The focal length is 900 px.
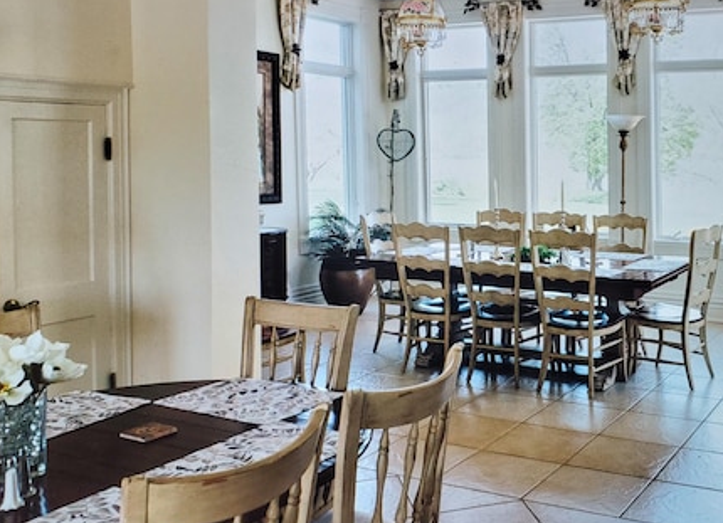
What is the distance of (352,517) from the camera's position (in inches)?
73.0

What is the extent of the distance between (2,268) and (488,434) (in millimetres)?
2577

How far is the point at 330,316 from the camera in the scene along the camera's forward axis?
298 cm

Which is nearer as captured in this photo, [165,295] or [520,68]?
[165,295]

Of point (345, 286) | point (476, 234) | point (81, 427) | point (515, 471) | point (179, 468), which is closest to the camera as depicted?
point (179, 468)

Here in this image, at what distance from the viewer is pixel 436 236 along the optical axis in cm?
614

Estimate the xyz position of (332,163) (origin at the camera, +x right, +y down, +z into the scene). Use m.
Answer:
(-0.30, -1.00, 9.23)

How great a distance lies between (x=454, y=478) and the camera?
166 inches

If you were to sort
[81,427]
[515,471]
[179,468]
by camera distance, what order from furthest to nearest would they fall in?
[515,471], [81,427], [179,468]

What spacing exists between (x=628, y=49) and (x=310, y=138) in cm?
320

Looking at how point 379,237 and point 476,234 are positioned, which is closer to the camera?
point 476,234

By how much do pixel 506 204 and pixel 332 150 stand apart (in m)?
1.89

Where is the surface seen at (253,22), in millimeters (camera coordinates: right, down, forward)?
(-553, -1224, 4631)

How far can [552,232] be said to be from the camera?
562 cm

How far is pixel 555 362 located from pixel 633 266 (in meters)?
0.89

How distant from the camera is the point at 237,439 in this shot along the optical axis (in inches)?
89.9

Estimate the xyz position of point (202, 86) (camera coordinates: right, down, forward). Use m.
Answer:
(-0.77, -0.85, 4.42)

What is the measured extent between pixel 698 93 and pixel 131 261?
19.0 ft

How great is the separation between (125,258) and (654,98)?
5.67 meters

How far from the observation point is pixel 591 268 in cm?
542

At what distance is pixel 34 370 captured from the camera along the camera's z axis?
1964mm

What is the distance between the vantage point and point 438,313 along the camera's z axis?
6.31 metres

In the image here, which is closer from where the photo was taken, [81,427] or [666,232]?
[81,427]
